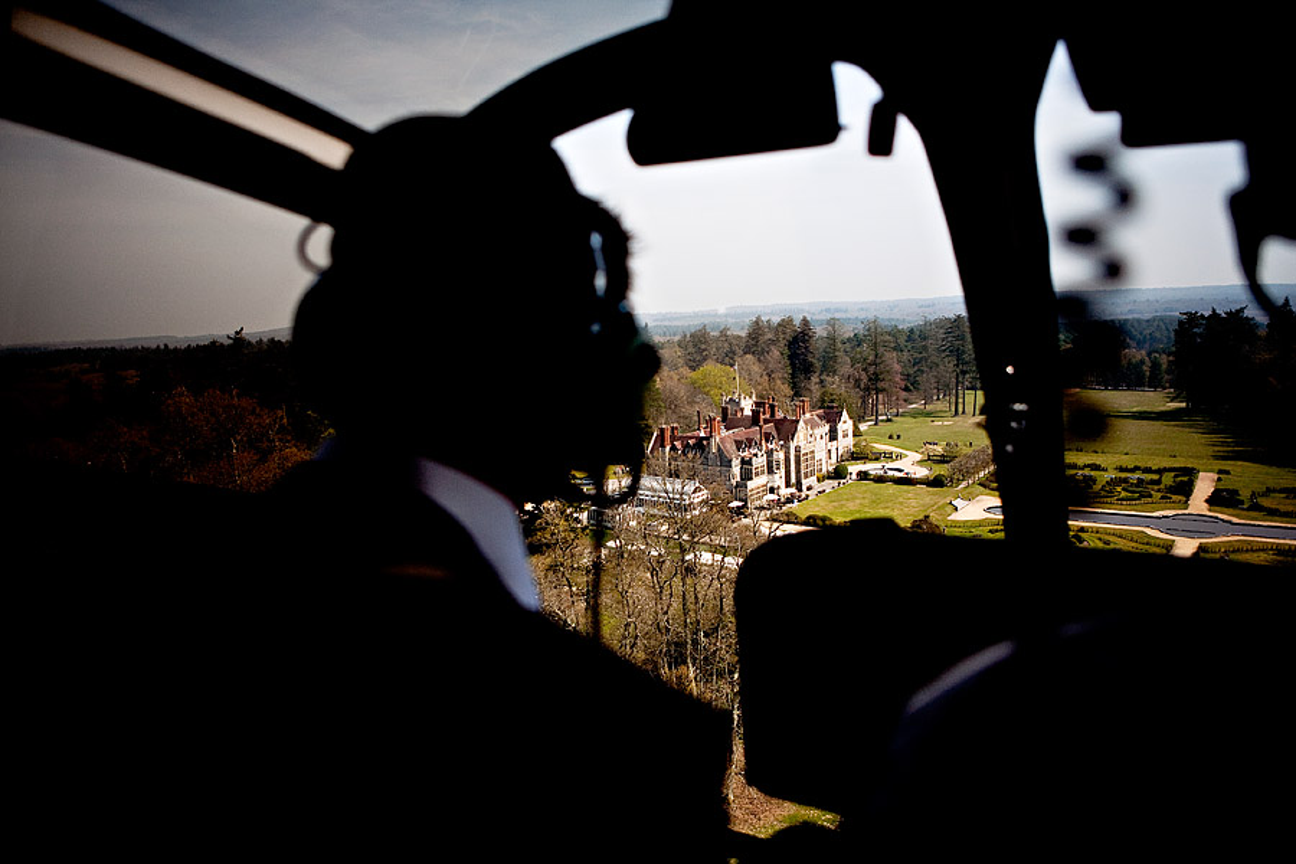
1. please estimate depth for the white shirt collar located at <474, 520>
[A] 0.477 m
[B] 0.819 m
[C] 1.404 m
A
2. I need the actual distance from the aviation headset located at <475, 285> to the white shirt collar located at <474, 520>, not the on-screen one.
[A] 0.031 m
[B] 0.147 m
[C] 0.067 m
B
3. Work out how far the surface at <611, 366> is from the surface at <398, 320>.
[A] 0.031 m
[B] 0.146 m
[C] 0.052 m
[D] 0.087 m
B
4. Can you tell me whether the surface at <1103, 704> or the surface at <398, 320> is closer to the camera?
[A] the surface at <1103, 704>
[B] the surface at <398, 320>
A
5. What depth would a depth sensor at the camera report for the aviation headset located at <475, 285>?
[A] 0.306 m
[B] 0.116 m
[C] 0.188 m
[D] 0.497 m
D
6. Length of the straight line joining the surface at <1103, 704> and the surface at <1090, 596>?
[A] 0.142 m
[B] 0.254 m
[C] 0.080 m
B
